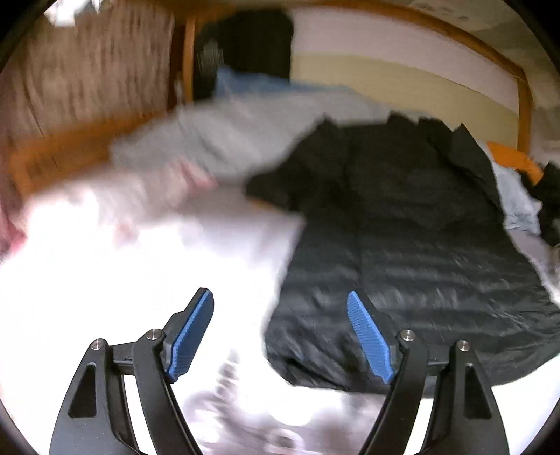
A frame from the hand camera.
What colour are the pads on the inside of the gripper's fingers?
Light blue
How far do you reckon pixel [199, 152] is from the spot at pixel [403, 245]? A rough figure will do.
Taking depth into account, pixel [199, 152] and the spot at pixel [403, 245] are 59 cm apart.
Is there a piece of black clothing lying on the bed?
Yes, there is.
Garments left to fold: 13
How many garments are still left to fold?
There are 13 garments left to fold.
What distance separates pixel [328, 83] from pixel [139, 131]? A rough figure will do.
The distance separating pixel [328, 83] and pixel [139, 131] is roughly 87 cm.
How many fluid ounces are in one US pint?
16 fluid ounces
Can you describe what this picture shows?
A gripper with two dark fingers reaches over a white bed where a black quilted garment is laid out, with more fabric and a wooden-framed headboard behind it.
